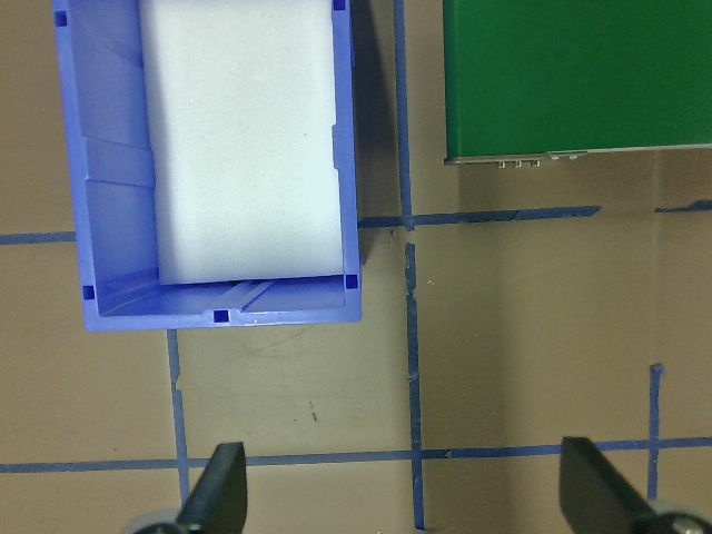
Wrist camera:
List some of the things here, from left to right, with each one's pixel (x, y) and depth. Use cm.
1. blue plastic bin: [99, 42], 38.9 cm
2. white foam sheet: [241, 104], 45.8 cm
3. green box: [526, 79], 41.0 cm

